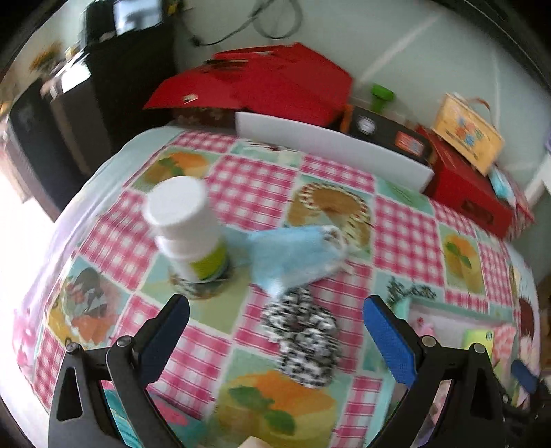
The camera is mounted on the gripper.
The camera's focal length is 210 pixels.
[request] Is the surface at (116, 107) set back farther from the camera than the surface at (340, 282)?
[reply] Yes.
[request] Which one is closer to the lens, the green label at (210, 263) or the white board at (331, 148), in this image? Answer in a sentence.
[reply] The green label is nearer the lens.
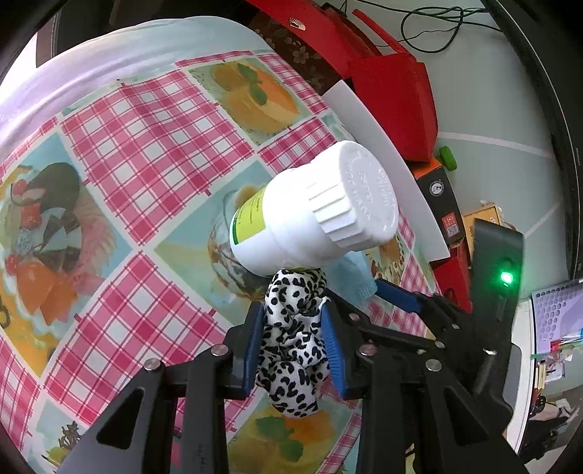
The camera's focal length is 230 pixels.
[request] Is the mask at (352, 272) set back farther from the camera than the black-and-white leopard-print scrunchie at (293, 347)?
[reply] Yes.
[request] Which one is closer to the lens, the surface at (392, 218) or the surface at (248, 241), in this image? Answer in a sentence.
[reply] The surface at (392, 218) is nearer the lens.
